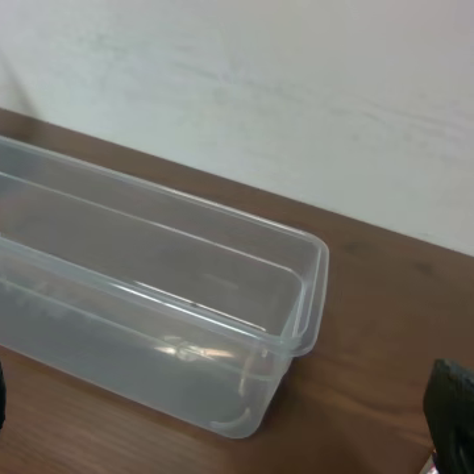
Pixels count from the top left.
the container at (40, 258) lateral position vs fingertips (centimetres; count left as positive): +10.0
the container depth along approach from the gripper tips (centimetres): 14.4
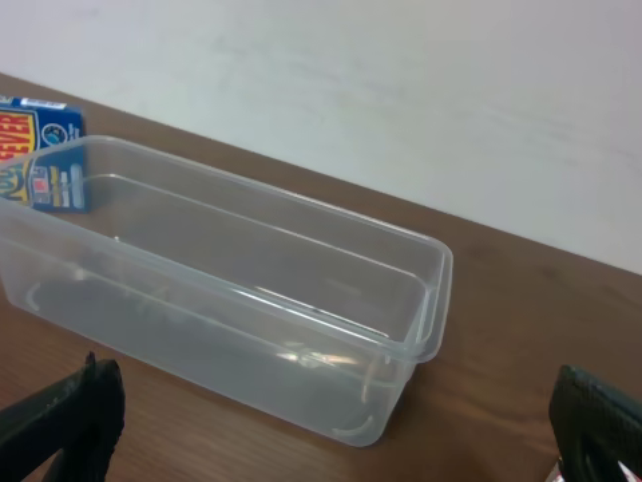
the container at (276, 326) lateral position vs fingertips (centimetres; count left as positive): +3.3
the container depth along approach from the gripper tips (centimetres): 12.5
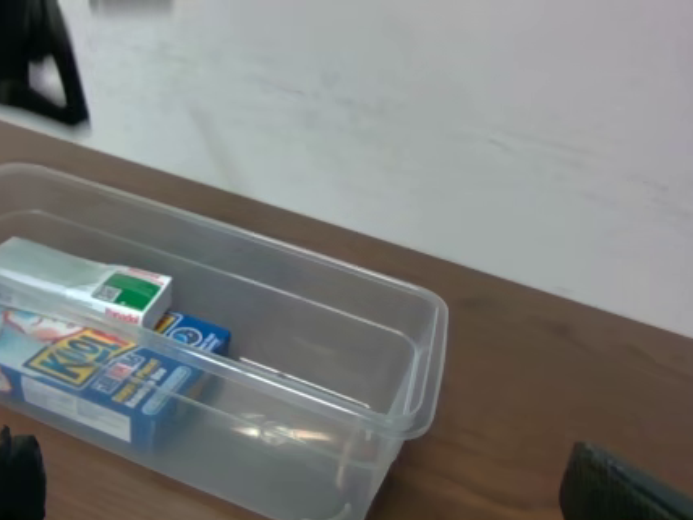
the blue box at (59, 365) lateral position vs fingertips (centimetres; use signs: + is left): +14.0
the container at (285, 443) depth along approach from the gripper tips (centimetres): 12.2
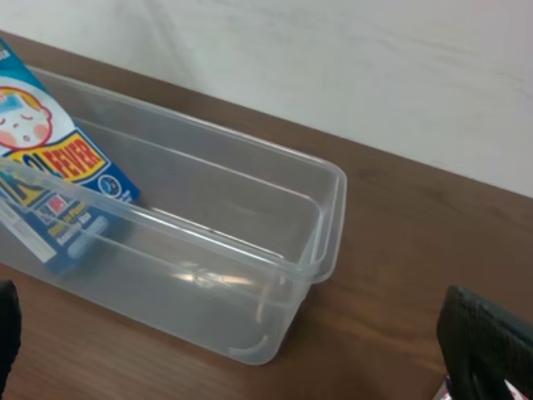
the container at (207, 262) lateral position vs fingertips (centimetres; use signs: + is left): +1.2
the container depth along approach from the gripper tips (centimetres): 12.1
